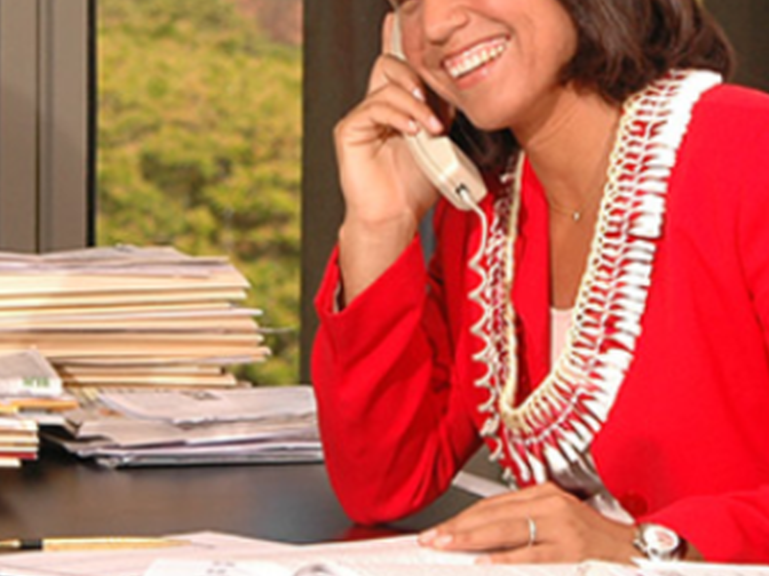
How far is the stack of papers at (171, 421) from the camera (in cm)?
349.7
